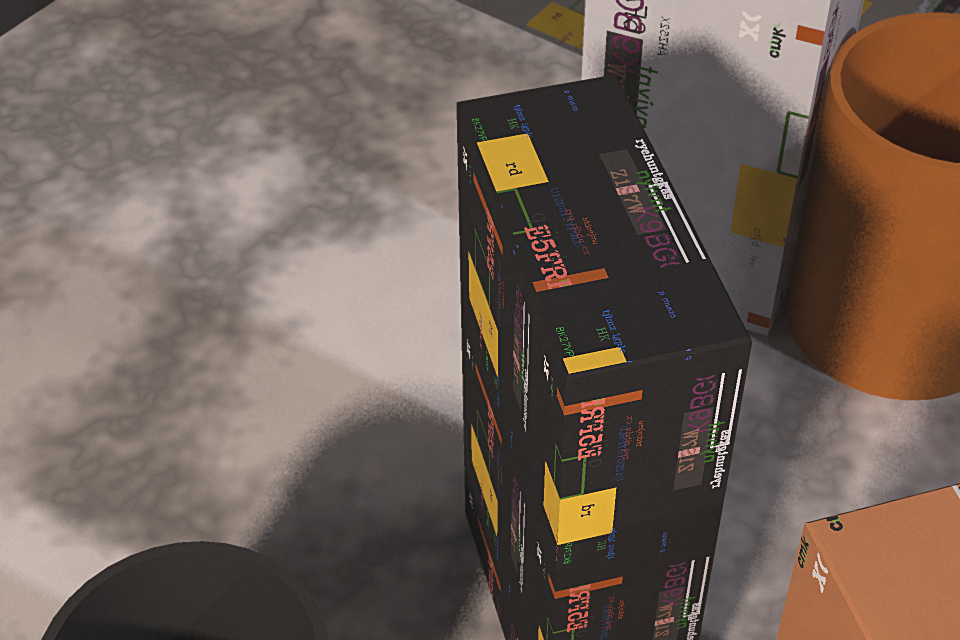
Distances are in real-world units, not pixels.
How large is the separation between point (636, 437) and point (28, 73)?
1.306 ft

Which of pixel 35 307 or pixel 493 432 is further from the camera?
pixel 35 307

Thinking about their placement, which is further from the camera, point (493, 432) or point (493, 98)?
point (493, 432)

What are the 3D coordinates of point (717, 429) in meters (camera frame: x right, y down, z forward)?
(0.051, 0.024, 0.346)

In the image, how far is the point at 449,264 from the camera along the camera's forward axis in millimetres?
575

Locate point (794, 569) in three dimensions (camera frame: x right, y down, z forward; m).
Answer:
(0.066, 0.052, 0.334)

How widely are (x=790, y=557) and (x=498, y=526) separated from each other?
0.103 m

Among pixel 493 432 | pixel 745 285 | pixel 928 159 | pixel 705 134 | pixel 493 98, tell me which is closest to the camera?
pixel 493 98

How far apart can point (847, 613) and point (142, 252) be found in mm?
342

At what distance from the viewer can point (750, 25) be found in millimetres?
464

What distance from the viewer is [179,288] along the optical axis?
1.862 feet

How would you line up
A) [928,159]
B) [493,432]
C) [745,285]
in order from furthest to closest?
1. [745,285]
2. [928,159]
3. [493,432]

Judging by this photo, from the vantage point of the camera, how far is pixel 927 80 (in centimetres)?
52.3

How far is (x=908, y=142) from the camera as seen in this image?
0.542 m

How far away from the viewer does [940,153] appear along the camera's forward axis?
543mm

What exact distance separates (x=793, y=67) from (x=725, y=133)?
0.035 m

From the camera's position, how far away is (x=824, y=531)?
320mm

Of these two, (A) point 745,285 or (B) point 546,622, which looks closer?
(B) point 546,622

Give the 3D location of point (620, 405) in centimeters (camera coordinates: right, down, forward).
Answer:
(2.9, 1.8, 33.1)

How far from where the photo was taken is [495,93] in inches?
25.19

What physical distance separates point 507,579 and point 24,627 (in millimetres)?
147

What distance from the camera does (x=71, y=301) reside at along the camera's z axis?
0.564 m

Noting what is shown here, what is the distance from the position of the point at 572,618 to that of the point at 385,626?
0.101m
